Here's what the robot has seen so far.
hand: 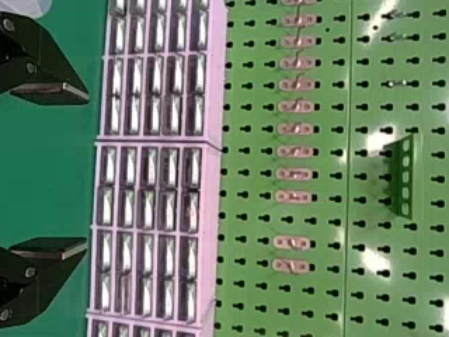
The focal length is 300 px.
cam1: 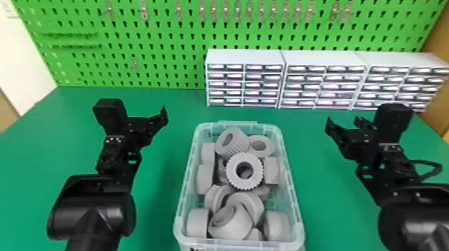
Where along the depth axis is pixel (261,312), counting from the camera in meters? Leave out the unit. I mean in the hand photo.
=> 0.668
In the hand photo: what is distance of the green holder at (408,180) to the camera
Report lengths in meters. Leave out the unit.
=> 0.579
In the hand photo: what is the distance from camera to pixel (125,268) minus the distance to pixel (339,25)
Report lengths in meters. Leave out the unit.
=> -0.117
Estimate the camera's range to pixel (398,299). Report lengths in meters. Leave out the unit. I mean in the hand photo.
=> 0.626
